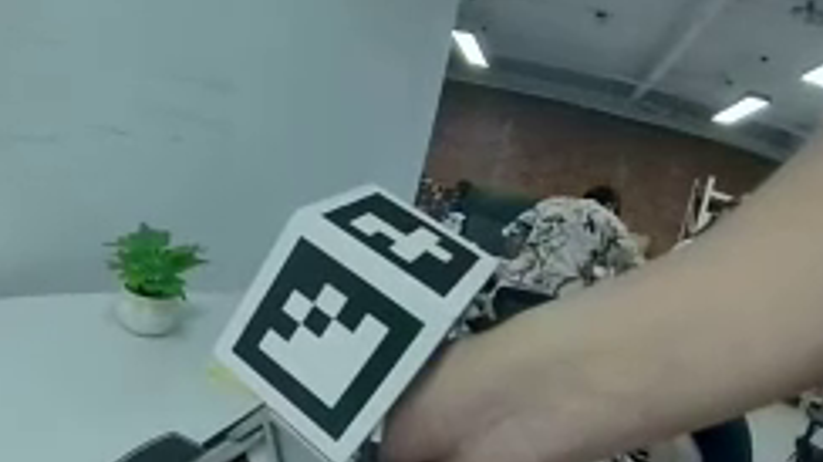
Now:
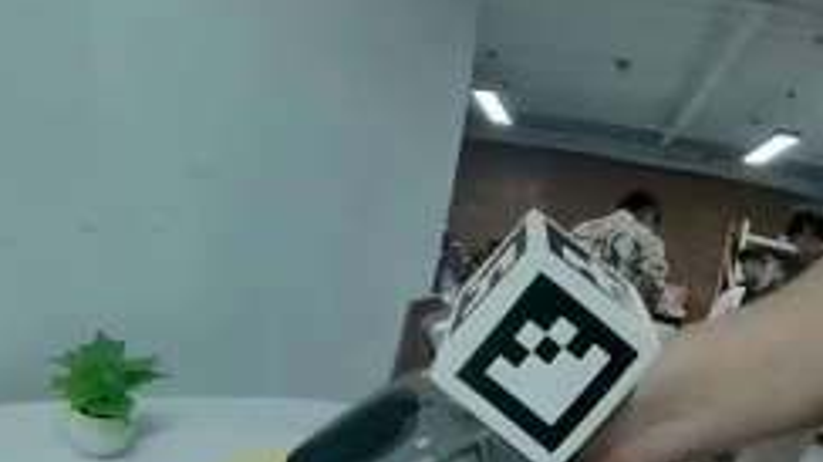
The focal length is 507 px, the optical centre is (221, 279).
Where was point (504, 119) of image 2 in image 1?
[481, 62]
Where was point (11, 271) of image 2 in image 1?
[51, 168]
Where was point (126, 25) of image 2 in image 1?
out of view
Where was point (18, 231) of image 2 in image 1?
[59, 129]
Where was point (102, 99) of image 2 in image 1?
[138, 7]
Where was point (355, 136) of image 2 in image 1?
[352, 63]
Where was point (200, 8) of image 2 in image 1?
out of view
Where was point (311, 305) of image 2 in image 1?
hidden
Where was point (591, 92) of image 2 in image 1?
[569, 41]
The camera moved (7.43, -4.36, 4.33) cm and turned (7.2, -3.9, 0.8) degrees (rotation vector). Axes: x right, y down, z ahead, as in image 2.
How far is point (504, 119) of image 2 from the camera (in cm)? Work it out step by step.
In image 1: (481, 62)
Lens distortion: too large to triangulate
Depth ≈ 425.6 cm
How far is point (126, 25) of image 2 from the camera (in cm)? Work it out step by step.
In image 1: out of view, so can't triangulate
Depth ≈ 56.5 cm
